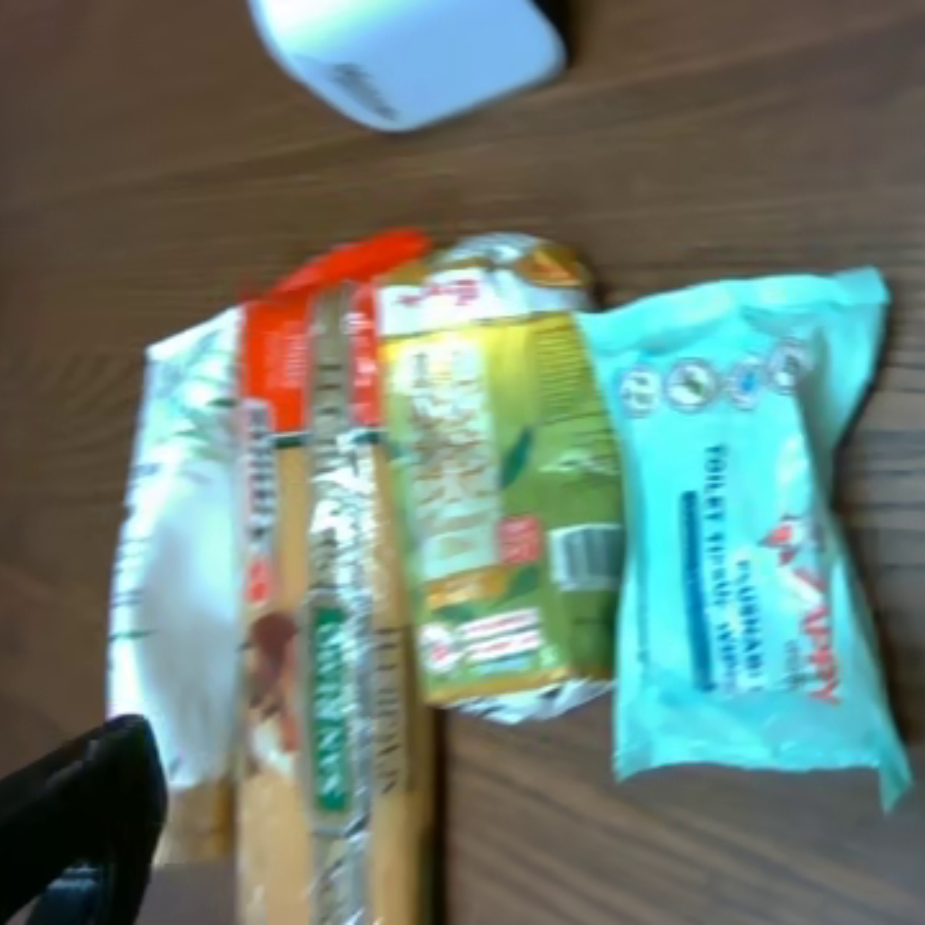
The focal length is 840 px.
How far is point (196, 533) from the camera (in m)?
0.33
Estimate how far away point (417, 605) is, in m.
0.24
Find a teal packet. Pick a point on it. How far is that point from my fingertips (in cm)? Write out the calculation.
Where the fingertips would meet: at (545, 765), depth ≈ 9.5 cm
Teal packet: at (736, 361), depth ≈ 20.7 cm
Forward = object depth - fingertip depth = 20.7 - 9.5 = 11.2 cm
Right of the fingertips ≈ 4.7 cm
Down from the fingertips ≈ -5.9 cm
Straight-line distance = √(forward² + right² + down²) = √(11.2² + 4.7² + (-5.9)²) = 13.5 cm
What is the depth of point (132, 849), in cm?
8.9
